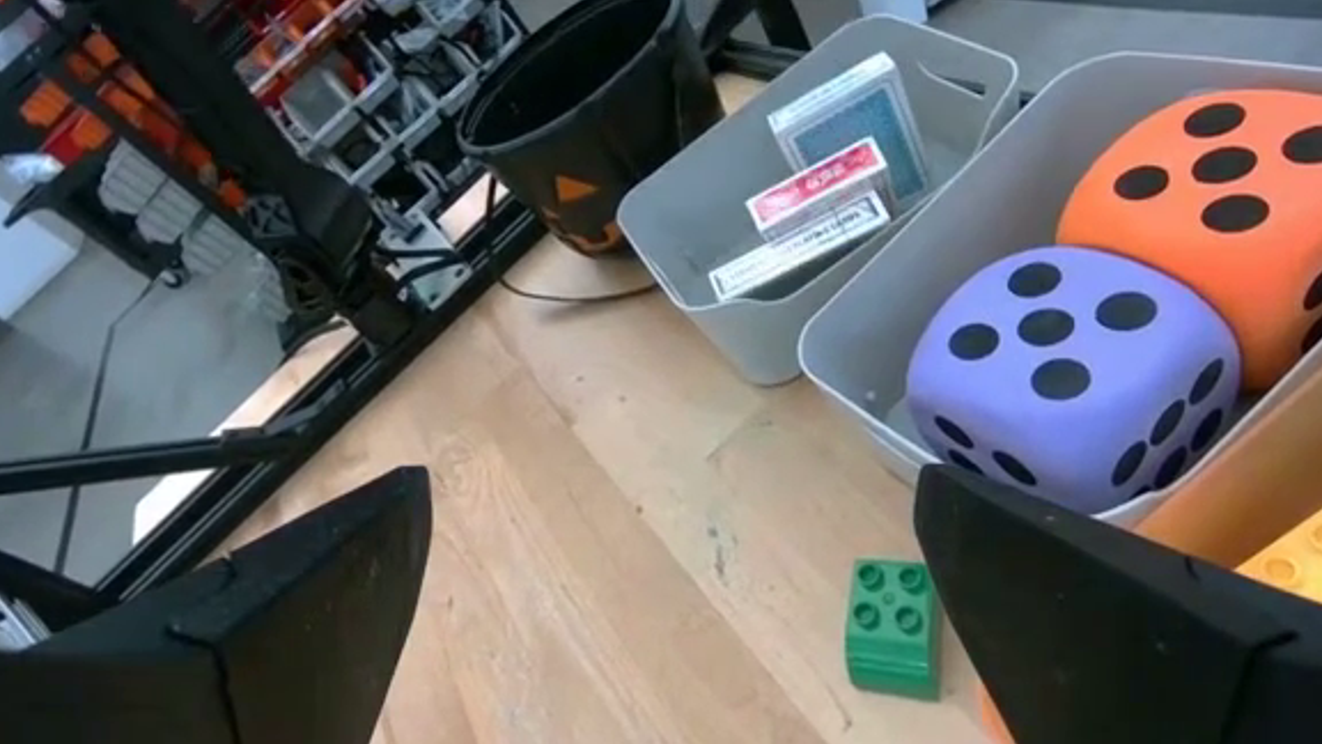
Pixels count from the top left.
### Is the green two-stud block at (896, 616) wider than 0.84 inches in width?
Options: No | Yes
Yes

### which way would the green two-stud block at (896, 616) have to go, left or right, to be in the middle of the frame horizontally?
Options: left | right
left

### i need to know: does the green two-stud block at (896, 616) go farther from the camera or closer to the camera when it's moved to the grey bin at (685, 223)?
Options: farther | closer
farther

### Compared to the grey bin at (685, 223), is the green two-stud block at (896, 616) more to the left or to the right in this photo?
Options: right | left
right

